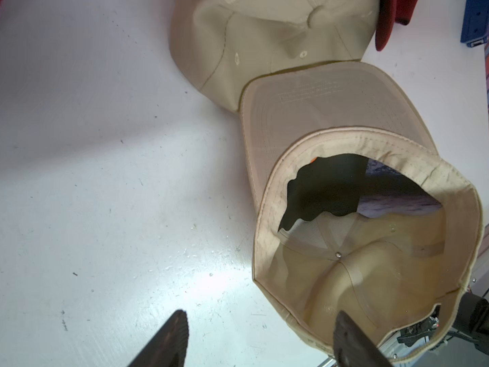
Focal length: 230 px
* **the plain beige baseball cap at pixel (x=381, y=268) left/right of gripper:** right
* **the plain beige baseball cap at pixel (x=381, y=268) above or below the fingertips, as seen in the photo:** above
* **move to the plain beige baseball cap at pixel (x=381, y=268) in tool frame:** right by 12.7 cm, down by 8.0 cm, forward by 11.4 cm
